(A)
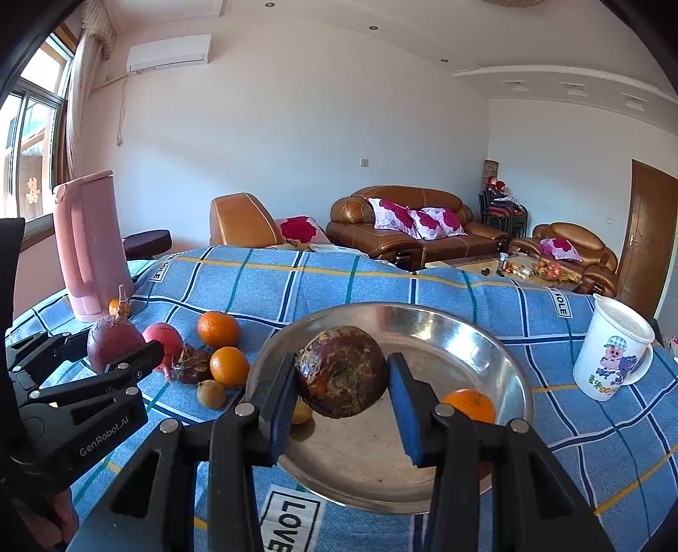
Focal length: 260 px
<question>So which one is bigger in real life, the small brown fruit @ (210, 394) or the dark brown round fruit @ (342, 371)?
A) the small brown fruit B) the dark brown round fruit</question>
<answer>B</answer>
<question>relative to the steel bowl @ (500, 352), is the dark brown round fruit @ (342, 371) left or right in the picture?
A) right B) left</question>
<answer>B</answer>
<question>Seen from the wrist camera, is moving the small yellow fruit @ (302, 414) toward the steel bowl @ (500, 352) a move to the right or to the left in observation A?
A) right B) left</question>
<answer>A</answer>
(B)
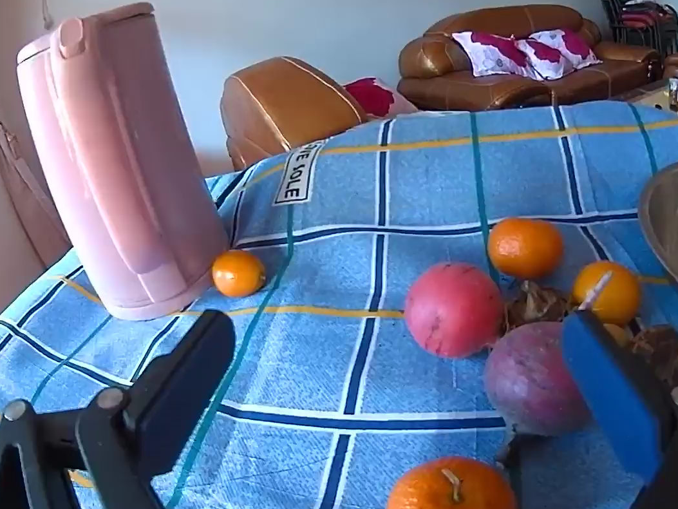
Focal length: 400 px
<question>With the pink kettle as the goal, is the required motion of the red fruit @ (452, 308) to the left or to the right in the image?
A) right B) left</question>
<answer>B</answer>
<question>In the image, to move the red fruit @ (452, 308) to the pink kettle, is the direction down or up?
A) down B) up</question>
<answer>B</answer>
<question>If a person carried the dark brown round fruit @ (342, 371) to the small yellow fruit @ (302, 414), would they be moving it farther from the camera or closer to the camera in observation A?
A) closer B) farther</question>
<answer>B</answer>
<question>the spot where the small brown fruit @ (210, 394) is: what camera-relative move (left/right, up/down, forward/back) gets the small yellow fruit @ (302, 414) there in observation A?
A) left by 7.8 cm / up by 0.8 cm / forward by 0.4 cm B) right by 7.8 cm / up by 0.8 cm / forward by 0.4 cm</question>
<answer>A</answer>
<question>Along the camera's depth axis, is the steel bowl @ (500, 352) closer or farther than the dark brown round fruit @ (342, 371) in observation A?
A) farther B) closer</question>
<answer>A</answer>
